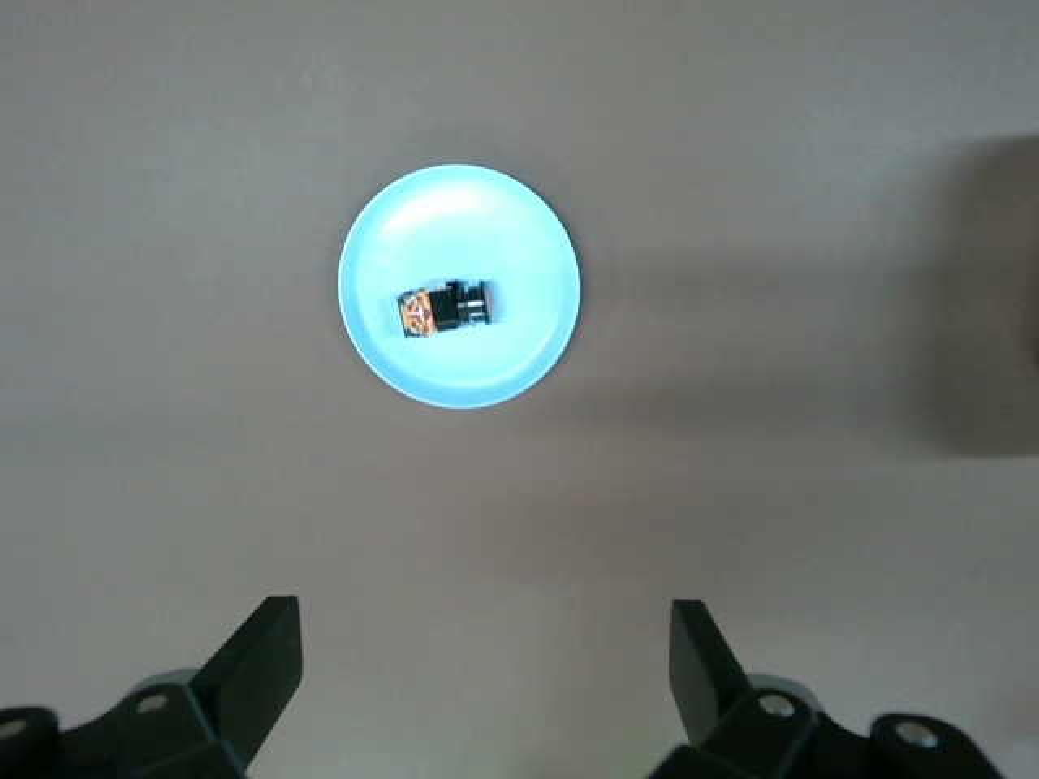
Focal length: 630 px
Query: Is the light blue plate at 489,218 too wide for a parallel gripper with a 400 mm stroke? (Y/N)
Result: N
Query: Which 3D move takes the light blue plate at 489,218 to the orange switch at 445,305, stated as camera left/right, up/down and forward/back distances?
Result: left by 33 mm, down by 68 mm and back by 6 mm
